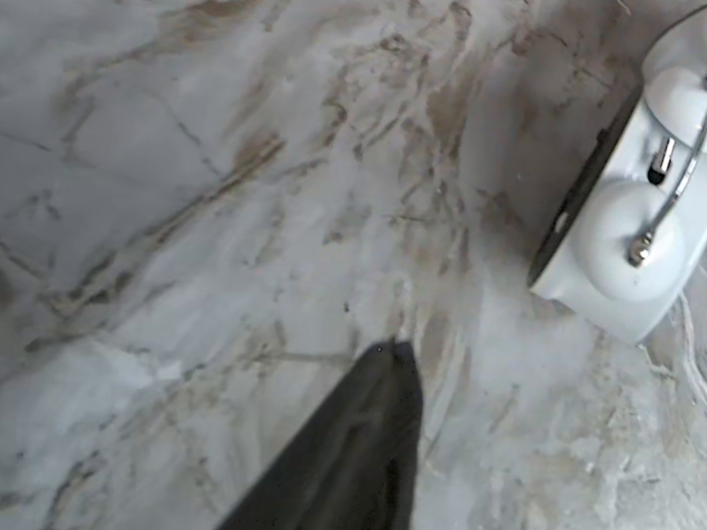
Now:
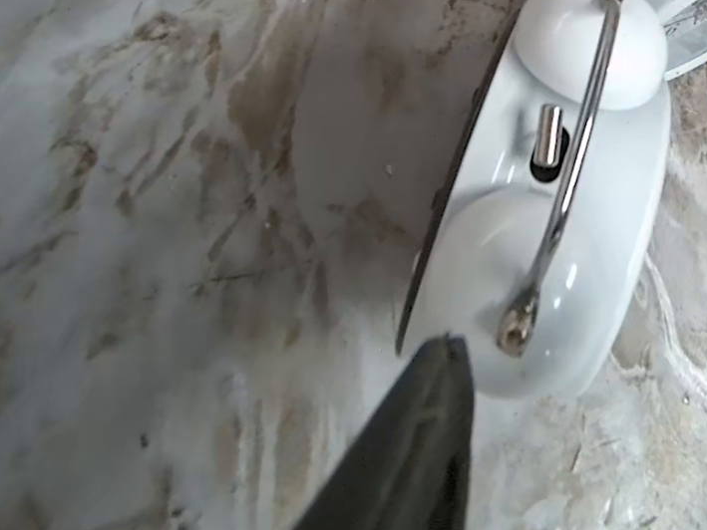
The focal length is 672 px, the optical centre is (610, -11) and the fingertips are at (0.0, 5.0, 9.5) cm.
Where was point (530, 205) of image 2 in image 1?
[650, 192]
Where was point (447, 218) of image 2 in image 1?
[596, 191]
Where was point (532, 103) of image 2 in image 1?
[655, 136]
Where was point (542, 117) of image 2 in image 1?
[662, 144]
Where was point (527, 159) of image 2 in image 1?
[647, 168]
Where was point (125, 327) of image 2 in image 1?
[346, 230]
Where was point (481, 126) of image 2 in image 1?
[621, 141]
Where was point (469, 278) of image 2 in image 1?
[611, 218]
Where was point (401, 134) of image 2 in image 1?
[529, 155]
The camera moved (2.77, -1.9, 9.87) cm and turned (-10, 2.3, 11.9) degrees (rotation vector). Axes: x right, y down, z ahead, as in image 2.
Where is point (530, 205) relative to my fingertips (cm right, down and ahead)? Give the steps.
Same point in image 1: (650, 192)
Lens distortion: small
Corrected for the turn = (650, 192) rotated by (10, -2.3, -11.9) degrees = (650, 60)
Shift in y = 60 − 205 = -145 px
Pixels from centre = 60 − (-11) = 71 px
Depth = (focal length × move down − pixels from centre × move ahead) ÷ shift = (672 × (-1.9) − 71 × 9.87) ÷ (-145) = (-1276.8 − 700.77) ÷ (-145) = -1977.57 ÷ (-145) = 13.6 cm
Right of the camera ≈ -1.6 cm
Down from the camera ≈ 4.1 cm
From the fingertips = (right, down, depth) − fingertips = (-1.6, 4.1, 13.6) − (0.0, 5.0, 9.5) = (-1.6, -0.9, 4.1) cm
If I closed now, would that point be between the fingertips? no
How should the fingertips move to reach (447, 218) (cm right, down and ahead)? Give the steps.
Same point in image 1: (596, 191)
Lens distortion: small
Corrected for the turn = (596, 191) rotated by (10, -2.3, -11.9) degrees = (599, 71)
Shift in x = 599 − 447 = 152 px
Pixels from centre = 599 − 610 = -11 px
Depth = (focal length × move right − pixels from centre × move ahead) ÷ shift = (672 × 2.77 − (-11) × 9.87) ÷ 152 = (1861.44 − (-108.57)) ÷ 152 = 1970.01 ÷ 152 = 13.0 cm
Right of the camera ≈ -3.1 cm
Down from the camera ≈ 4.1 cm
From the fingertips = (right, down, depth) − fingertips = (-3.1, 4.1, 13.0) − (0.0, 5.0, 9.5) = (-3.1, -0.9, 3.5) cm
If I closed now, would that point be between the fingertips? no
